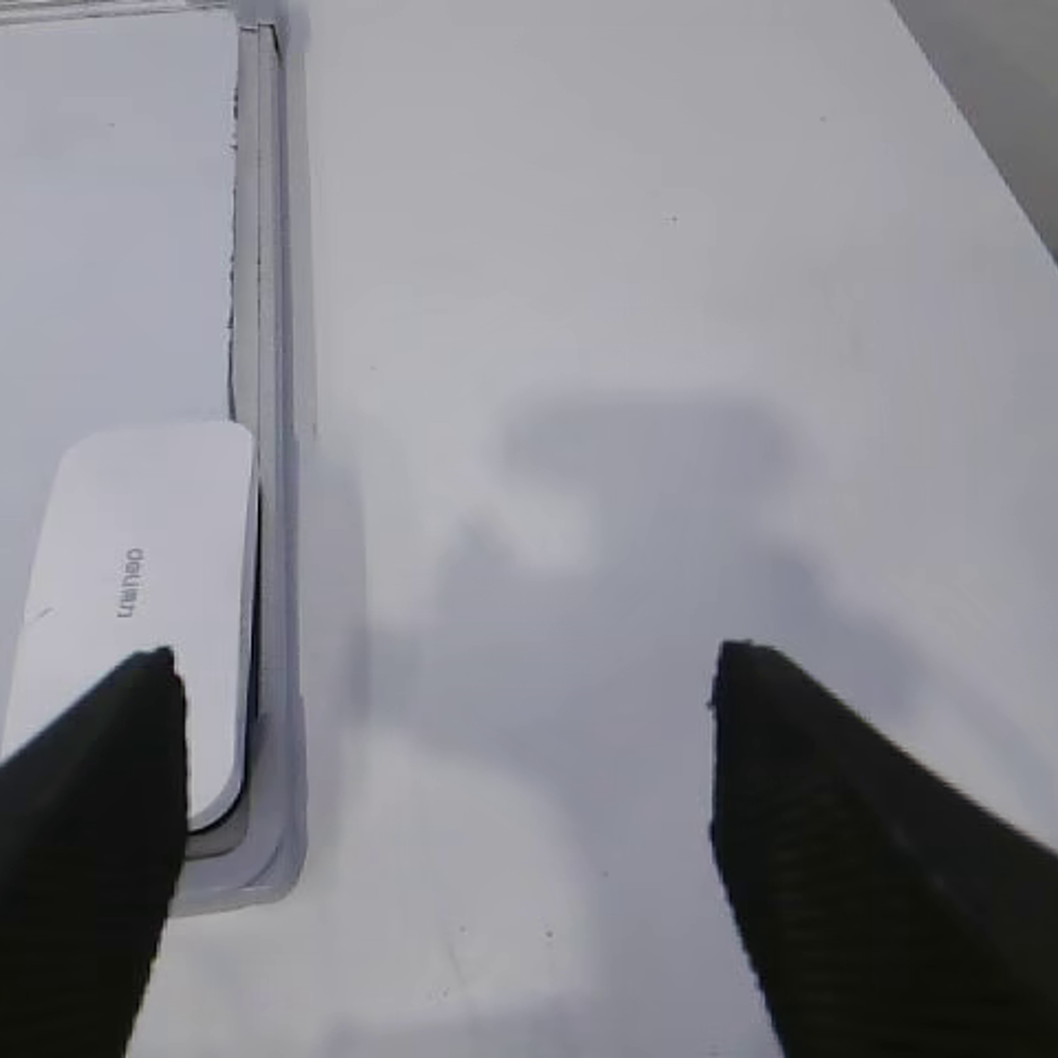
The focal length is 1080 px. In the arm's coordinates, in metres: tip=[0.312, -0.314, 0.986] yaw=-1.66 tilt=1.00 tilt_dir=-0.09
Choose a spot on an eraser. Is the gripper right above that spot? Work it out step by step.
Eraser: at (137, 607)
Going straight down, the gripper lands at: (437, 972)
Offset right in the image ≈ -0.080 m
Offset up in the image ≈ 0.088 m
Image right, in the arm's axes = (cos(yaw), sin(yaw)) = (cos(-1.66), sin(-1.66)) = (-0.089, -0.996)
Image up, in the arm's axes = (-sin(yaw), cos(yaw)) = (0.996, -0.089)
Move = offset right · image right + offset up · image up = -0.080 · (-0.089, -0.996) + 0.088 · (0.996, -0.089) = (0.095, 0.072) m
Target = tip + move = (0.312, -0.314) + (0.095, 0.072) = (0.407, -0.242) m
Distance to move = √(0.095² + 0.072²) = 0.119 m
Lined up (within 0.02 m)? 0.119 ≥ 0.02, so no
